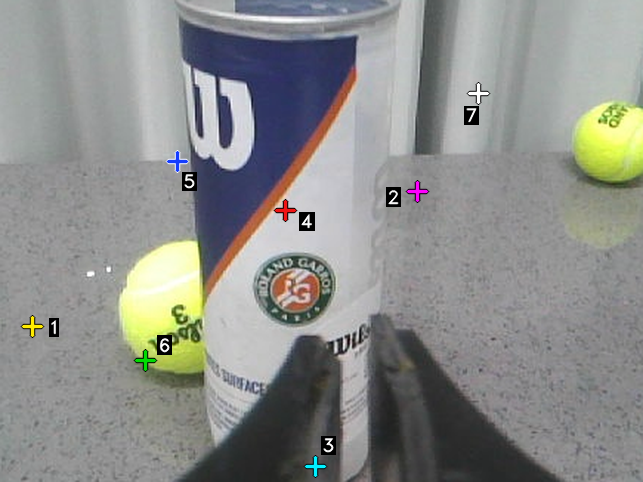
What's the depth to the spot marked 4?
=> Roughly 0.238 meters
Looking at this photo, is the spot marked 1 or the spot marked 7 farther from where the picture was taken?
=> The spot marked 7
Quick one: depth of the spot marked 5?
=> Roughly 0.637 meters
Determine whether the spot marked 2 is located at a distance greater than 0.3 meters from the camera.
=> Yes
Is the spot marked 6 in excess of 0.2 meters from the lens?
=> Yes
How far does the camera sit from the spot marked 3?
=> Roughly 0.082 meters
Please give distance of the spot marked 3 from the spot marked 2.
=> Roughly 0.522 meters
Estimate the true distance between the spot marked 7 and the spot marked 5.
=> Roughly 0.275 meters
